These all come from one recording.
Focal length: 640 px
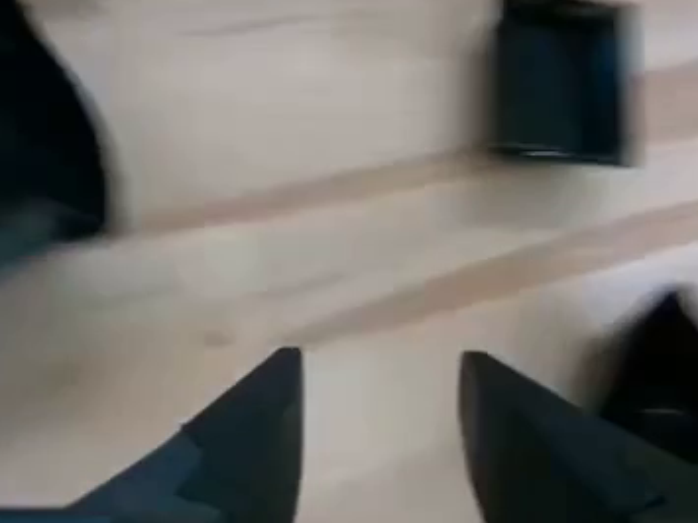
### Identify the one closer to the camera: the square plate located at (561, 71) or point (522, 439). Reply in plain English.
The nearer one is point (522, 439).

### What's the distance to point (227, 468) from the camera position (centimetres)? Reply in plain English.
The camera is 6.3 centimeters from point (227, 468).

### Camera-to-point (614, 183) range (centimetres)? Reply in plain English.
The depth is 24.1 centimeters.

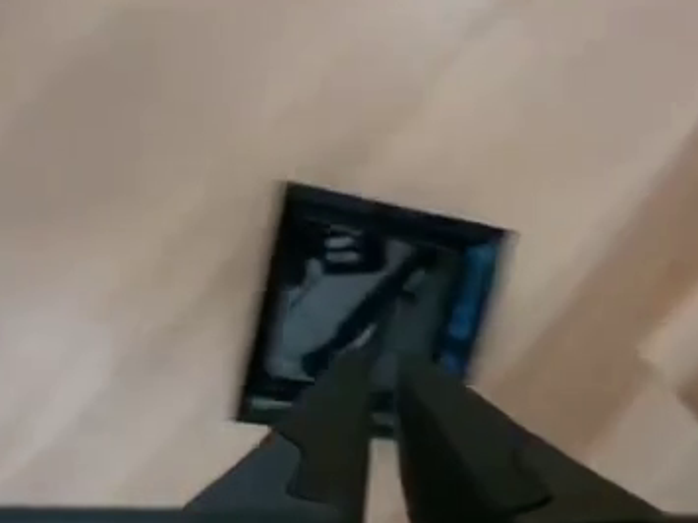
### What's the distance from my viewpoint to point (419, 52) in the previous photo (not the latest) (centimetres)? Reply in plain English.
I'd say 21.4 centimeters.

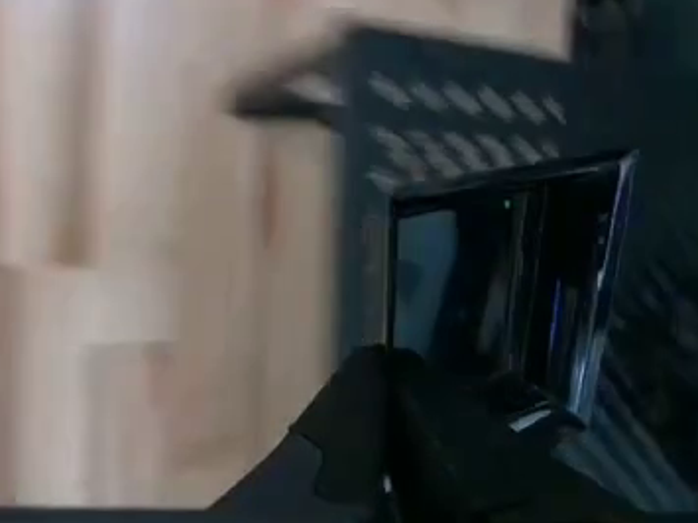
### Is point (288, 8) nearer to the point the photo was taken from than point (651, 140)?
No

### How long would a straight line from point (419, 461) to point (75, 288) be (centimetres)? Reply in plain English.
I'd say 29.0 centimeters.

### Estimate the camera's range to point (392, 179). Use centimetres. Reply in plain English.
It's roughly 23.0 centimeters from the lens.

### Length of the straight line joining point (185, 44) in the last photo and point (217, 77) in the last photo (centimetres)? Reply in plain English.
About 2.4 centimeters.

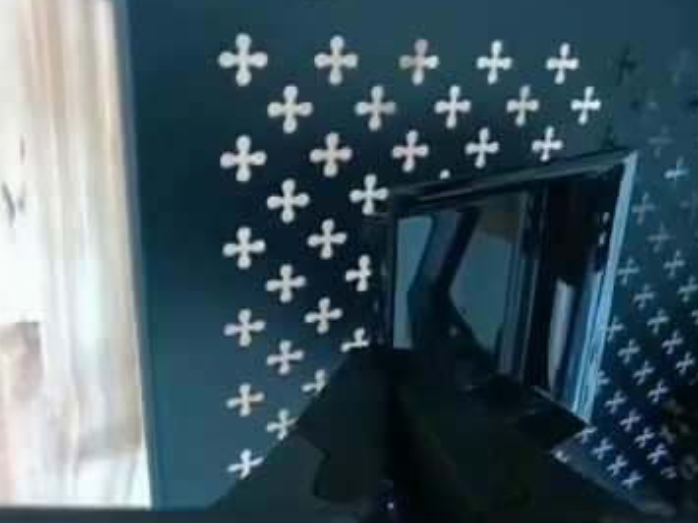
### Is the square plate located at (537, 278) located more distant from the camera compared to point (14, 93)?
No

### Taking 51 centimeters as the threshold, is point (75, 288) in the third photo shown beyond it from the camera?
No

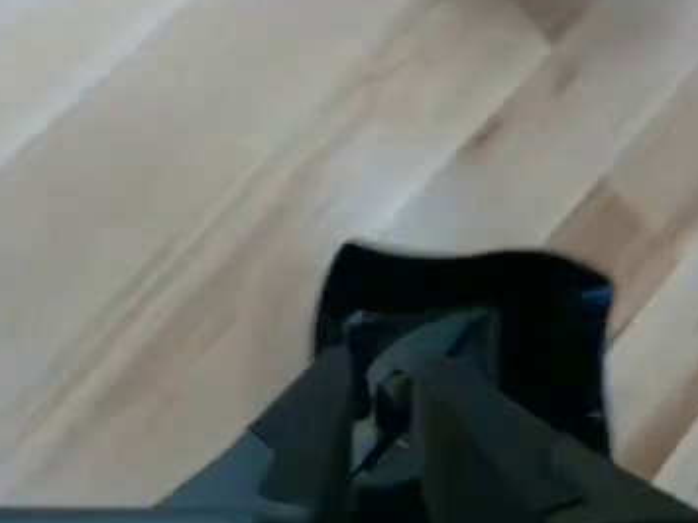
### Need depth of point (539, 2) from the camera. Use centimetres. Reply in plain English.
The depth is 22.2 centimeters.

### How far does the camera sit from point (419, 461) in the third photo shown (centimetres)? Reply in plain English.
Point (419, 461) in the third photo shown sits about 7.9 centimeters away.

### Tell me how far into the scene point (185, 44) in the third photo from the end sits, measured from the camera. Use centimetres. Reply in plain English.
34.4 centimeters or so.

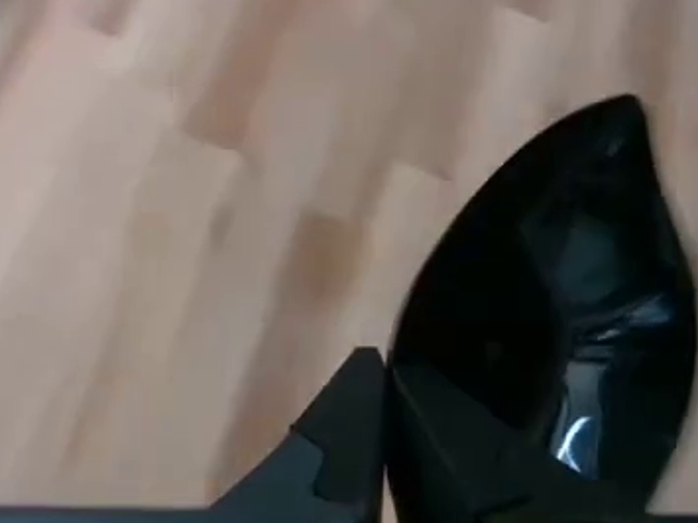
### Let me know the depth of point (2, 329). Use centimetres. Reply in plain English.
The camera is 31.5 centimeters from point (2, 329).

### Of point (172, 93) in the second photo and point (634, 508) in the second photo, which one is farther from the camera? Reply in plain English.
Point (172, 93) in the second photo is the farther one.

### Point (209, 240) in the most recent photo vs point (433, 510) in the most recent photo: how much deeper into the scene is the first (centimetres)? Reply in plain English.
It's 27.7 centimeters farther away.

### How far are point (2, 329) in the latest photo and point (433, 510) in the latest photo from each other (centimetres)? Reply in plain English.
Looks like 30.3 centimeters.

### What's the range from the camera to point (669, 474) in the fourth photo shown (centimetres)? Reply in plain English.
Approximately 19.7 centimeters.

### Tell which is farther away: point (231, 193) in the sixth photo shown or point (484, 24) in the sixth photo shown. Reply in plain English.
I'd go with point (484, 24) in the sixth photo shown.

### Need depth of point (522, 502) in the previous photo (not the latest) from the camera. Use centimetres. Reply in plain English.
It's roughly 6.2 centimeters from the lens.

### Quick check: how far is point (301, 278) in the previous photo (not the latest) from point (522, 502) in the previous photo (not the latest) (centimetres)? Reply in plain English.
~13.8 centimeters

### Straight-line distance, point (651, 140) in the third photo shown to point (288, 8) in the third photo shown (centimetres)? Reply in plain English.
My estimate is 21.0 centimeters.

